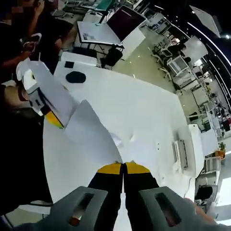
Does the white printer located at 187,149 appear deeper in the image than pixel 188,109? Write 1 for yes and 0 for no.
0

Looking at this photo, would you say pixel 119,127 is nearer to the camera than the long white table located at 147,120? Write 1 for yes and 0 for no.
1

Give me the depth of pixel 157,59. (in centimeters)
323.6

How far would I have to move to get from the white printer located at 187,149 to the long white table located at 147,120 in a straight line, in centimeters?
44.0

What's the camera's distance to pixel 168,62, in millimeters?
2404

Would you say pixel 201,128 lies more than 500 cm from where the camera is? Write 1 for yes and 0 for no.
0

